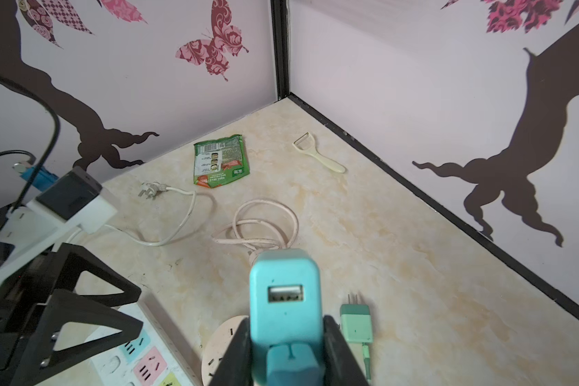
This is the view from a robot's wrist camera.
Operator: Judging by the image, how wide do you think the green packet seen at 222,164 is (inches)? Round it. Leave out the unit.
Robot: 5
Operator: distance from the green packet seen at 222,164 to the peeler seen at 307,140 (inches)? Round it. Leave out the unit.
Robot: 9
